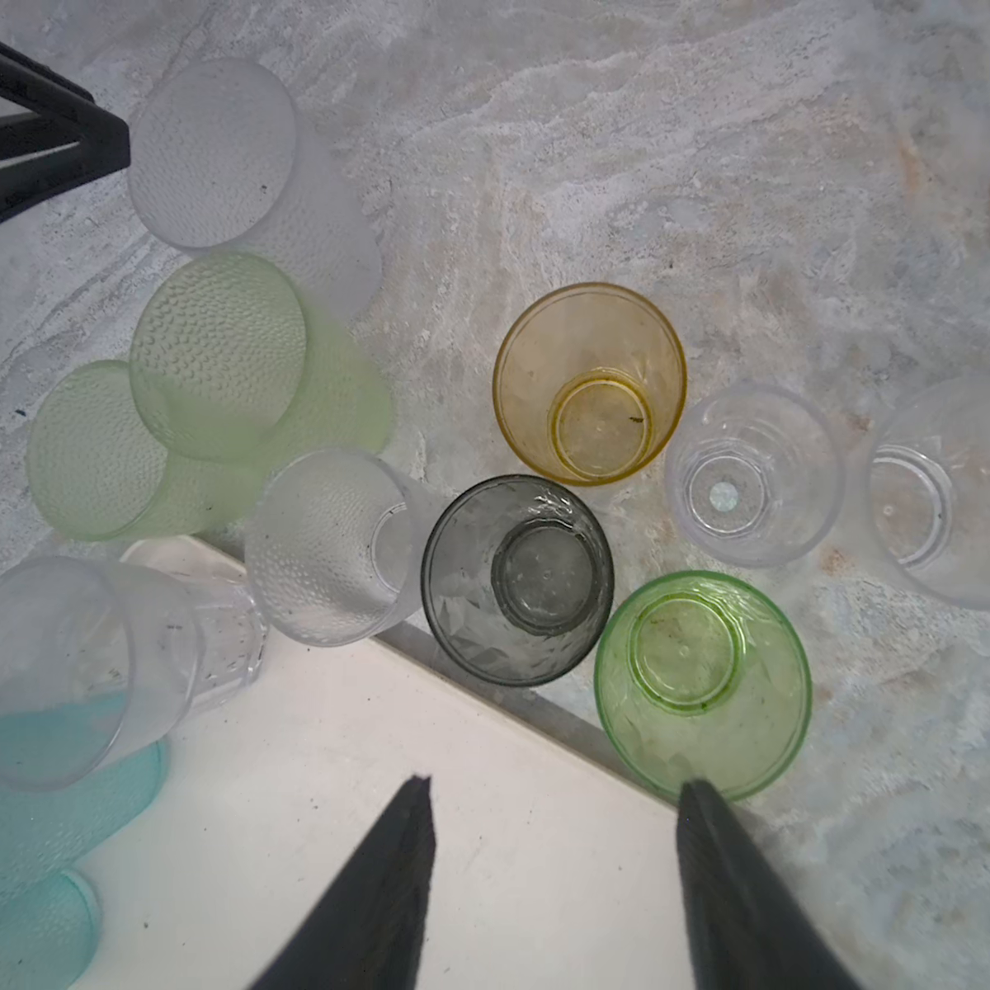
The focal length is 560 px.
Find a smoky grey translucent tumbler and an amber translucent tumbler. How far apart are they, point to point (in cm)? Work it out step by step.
Smoky grey translucent tumbler: at (518, 565), depth ≈ 28.4 cm
Amber translucent tumbler: at (590, 369), depth ≈ 28.0 cm
Offset in the image plane ≈ 10.0 cm
Depth offset = 28.4 − 28.0 = 0.4 cm
Straight-line distance = √(offset in the image plane² + depth offset²) = √(10.0² + 0.4²) = 10.0 cm
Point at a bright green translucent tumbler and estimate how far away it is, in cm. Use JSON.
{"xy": [700, 678], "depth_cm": 26.7}
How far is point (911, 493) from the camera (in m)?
0.259
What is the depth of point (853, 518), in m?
0.264
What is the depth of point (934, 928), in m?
0.242
